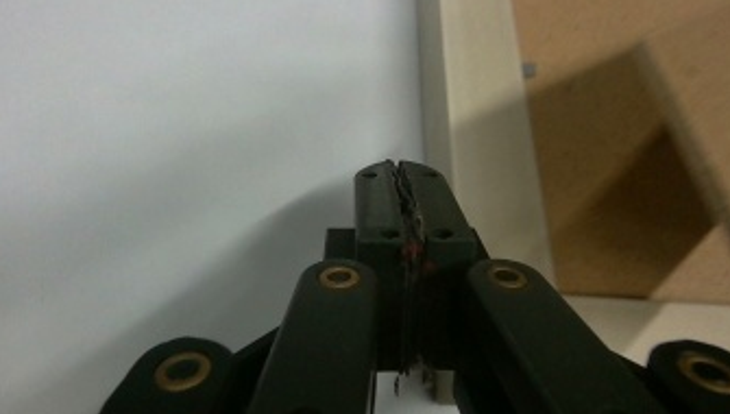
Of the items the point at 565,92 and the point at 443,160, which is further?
the point at 565,92

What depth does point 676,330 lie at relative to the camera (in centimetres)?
12.5

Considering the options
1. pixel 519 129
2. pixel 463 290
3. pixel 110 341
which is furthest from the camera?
pixel 519 129

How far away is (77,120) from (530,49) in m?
0.147

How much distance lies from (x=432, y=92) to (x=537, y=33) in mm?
64

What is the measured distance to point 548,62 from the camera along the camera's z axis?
16.8 centimetres

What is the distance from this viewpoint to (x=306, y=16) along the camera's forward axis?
0.484ft

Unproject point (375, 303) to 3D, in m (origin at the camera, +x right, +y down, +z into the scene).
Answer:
(0.001, 0.014, 0.068)

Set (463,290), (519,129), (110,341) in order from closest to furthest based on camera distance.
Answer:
(463,290)
(110,341)
(519,129)

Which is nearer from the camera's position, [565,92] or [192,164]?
[192,164]

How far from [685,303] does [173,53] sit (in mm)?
158

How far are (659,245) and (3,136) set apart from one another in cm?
18.0

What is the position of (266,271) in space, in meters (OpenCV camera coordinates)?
(-0.024, 0.016, 0.116)

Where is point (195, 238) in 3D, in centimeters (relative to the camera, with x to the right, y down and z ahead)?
(-4.2, 0.8, 11.5)

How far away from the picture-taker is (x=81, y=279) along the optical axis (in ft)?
0.349

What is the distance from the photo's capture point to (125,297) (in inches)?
4.22

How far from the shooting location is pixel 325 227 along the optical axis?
0.123m

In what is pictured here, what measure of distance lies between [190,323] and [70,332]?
25mm

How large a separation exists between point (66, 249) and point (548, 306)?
0.339 ft

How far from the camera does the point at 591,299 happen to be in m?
0.125

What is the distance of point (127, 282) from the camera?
0.108 meters

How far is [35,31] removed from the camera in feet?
0.413
